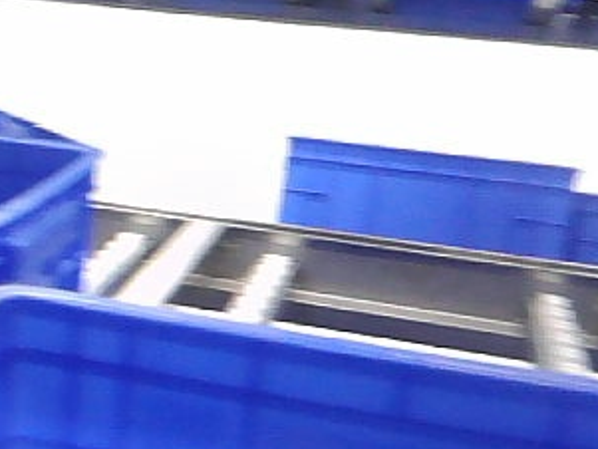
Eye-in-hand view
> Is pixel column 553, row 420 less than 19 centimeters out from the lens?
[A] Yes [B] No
[B]
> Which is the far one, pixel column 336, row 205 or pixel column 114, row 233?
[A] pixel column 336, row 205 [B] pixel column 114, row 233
[A]
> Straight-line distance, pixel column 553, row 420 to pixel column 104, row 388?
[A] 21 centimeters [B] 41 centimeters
[A]
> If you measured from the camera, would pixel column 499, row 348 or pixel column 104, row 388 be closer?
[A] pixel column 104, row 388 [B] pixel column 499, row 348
[A]
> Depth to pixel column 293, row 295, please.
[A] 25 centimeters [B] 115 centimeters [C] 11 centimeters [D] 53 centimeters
[B]
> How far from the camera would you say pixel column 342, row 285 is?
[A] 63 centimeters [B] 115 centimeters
[B]
